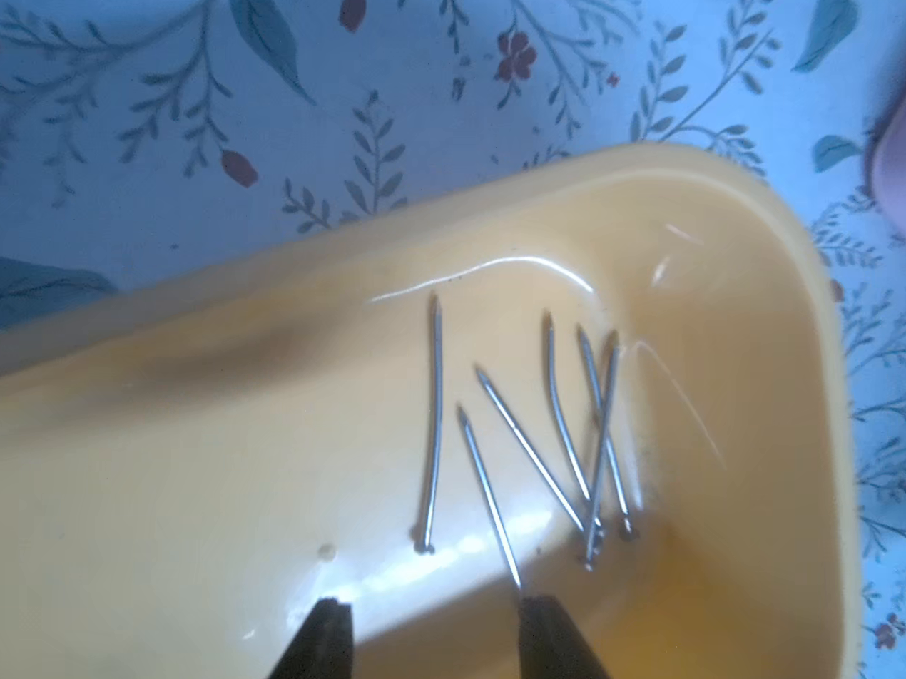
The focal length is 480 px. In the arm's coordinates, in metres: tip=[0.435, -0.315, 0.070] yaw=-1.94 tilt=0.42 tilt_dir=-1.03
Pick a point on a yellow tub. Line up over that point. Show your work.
Yellow tub: at (116, 516)
Spot straight below the gripper: (382, 502)
Error right in the image ≈ -0.071 m
Error up in the image ≈ 0.005 m, ignoring height (the point only appears below the landing spot because of the viewpoint)
Image right, in the arm's axes = (cos(yaw), sin(yaw)) = (cos(-1.94), sin(-1.94)) = (-0.361, -0.933)
Image up, in the arm's axes = (-sin(yaw), cos(yaw)) = (0.933, -0.361)
Move = error right · image right + error up · image up = -0.071 · (-0.361, -0.933) + 0.005 · (0.933, -0.361) = (0.030, 0.064) m
Goal = tip + move = (0.435, -0.315) + (0.030, 0.064) = (0.465, -0.251) m
Length of the move = √(0.030² + 0.064²) = 0.071 m
Lined up before moving (within 0.02 m)? 0.071 ≥ 0.02, so no
